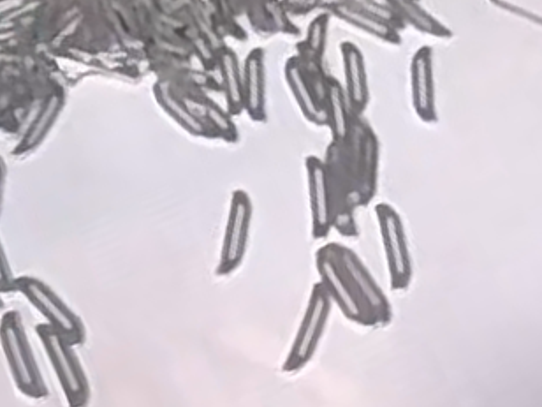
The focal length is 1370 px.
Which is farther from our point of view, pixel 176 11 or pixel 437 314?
pixel 176 11

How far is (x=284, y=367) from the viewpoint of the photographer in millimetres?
421

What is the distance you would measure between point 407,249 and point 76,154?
0.119 metres

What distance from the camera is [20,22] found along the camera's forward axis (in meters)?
0.494

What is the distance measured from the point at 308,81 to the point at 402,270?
0.270ft

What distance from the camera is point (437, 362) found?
0.419m

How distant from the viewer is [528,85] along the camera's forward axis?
47.0 centimetres

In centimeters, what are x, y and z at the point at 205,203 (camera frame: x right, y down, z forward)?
(-2.2, 0.0, 45.6)

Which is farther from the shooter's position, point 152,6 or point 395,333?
point 152,6

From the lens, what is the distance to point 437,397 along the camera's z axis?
411 mm

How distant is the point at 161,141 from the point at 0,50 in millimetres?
70

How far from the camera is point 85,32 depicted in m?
0.491

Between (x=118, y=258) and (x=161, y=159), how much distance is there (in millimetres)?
40

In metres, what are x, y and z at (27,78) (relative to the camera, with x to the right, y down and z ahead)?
(-0.086, -0.044, 0.485)

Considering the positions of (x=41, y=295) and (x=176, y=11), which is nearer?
(x=41, y=295)

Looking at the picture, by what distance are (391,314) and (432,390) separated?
0.096 ft

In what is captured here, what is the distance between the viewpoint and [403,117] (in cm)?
46.9

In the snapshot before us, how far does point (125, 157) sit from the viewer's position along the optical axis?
1.535 ft

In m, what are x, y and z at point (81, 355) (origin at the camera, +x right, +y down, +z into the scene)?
(-0.059, 0.048, 0.429)

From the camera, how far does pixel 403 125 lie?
0.466 m

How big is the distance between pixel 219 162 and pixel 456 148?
80 millimetres
